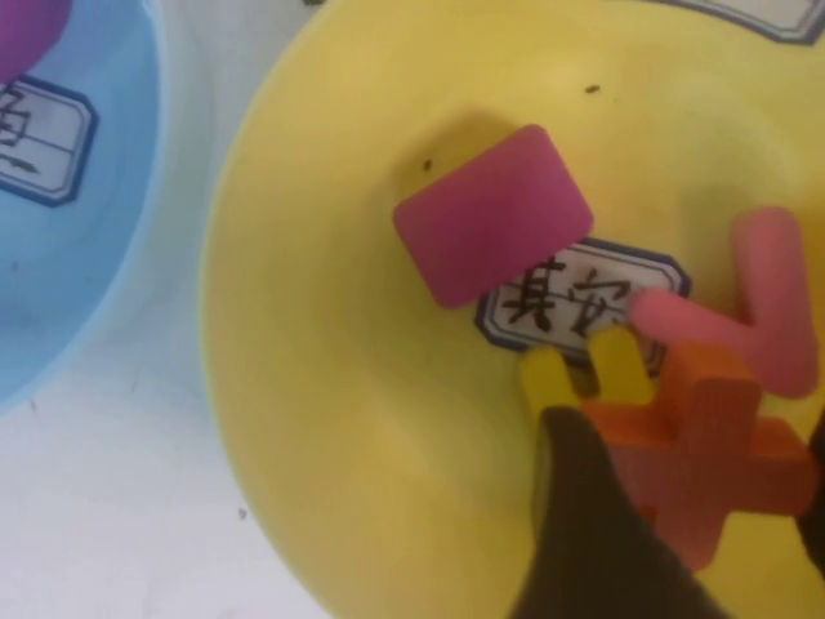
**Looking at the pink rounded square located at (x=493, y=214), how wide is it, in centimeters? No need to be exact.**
2 cm

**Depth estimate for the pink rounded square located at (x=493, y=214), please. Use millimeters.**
145 mm

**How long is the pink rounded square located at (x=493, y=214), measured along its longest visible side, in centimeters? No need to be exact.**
3 cm

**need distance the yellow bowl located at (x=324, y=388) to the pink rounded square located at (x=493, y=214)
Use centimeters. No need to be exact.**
5 cm

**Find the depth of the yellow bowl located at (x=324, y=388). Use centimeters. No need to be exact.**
15 cm

